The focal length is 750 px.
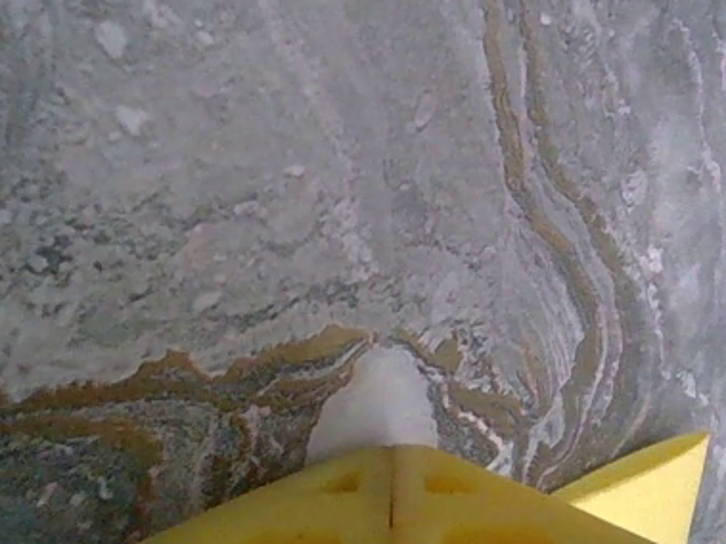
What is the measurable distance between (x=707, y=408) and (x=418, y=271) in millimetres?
90

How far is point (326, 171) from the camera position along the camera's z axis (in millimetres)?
78

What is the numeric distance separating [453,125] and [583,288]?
39 millimetres

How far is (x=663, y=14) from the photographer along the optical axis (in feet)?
0.345

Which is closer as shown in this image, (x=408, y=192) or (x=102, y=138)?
(x=102, y=138)

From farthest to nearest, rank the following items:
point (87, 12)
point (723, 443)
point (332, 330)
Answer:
point (723, 443) > point (332, 330) > point (87, 12)

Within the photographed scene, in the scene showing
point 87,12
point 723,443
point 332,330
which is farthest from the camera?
point 723,443

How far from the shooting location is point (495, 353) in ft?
0.340

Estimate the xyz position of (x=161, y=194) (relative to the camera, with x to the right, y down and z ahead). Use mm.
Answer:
(-18, -7, 68)

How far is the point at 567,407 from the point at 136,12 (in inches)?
3.44

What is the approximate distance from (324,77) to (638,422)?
9.2 centimetres

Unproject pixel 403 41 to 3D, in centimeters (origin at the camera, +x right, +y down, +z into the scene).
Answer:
(0.4, -2.5, 7.9)

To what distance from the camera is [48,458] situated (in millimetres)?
69

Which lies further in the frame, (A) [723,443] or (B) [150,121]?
(A) [723,443]

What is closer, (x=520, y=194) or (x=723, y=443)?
(x=520, y=194)

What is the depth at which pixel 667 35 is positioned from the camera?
107 millimetres

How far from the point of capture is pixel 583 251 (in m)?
0.109

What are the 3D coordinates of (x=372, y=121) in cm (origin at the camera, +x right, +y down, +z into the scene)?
(0.1, -1.6, 7.9)

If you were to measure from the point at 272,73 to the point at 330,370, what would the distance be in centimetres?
3.4

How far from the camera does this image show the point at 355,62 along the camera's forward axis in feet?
0.249

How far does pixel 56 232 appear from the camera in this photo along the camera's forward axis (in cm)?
6.3

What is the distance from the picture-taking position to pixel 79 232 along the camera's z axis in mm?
64

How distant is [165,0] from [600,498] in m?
0.103
